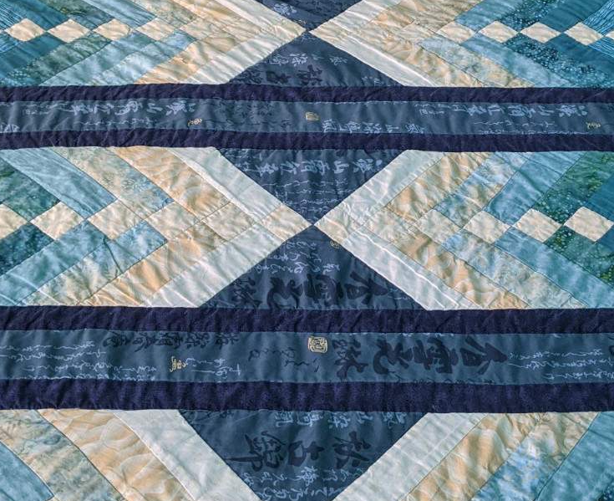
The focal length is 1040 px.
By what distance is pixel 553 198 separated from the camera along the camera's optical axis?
1438 millimetres

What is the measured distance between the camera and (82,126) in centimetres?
155

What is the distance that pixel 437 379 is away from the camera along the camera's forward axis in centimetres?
122

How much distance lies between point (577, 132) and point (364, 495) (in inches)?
27.3

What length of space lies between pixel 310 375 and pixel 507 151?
1.63ft

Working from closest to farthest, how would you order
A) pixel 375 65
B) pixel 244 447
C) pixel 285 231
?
pixel 244 447 < pixel 285 231 < pixel 375 65

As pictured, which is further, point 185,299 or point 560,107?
point 560,107

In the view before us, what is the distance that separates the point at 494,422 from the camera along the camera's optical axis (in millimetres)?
1184

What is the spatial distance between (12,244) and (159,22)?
0.53 metres

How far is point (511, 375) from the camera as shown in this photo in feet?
4.01

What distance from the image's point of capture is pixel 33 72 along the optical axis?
1.64 m

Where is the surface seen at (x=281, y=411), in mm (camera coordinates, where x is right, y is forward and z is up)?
(-28, 1198, -181)

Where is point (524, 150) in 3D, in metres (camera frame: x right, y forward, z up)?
(0.32, 1.51, 0.15)

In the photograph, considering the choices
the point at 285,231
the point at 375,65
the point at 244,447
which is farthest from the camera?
the point at 375,65

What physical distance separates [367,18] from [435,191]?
1.42 ft

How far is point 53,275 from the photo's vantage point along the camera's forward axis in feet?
4.40

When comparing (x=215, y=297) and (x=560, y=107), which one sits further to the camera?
(x=560, y=107)

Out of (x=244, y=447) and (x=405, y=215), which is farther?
(x=405, y=215)

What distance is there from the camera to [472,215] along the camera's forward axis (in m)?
1.42

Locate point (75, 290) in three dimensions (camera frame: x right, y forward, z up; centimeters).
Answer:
(-29, 132, -5)

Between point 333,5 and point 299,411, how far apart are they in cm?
83

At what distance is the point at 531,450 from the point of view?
1157 millimetres

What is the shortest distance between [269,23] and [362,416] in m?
0.79
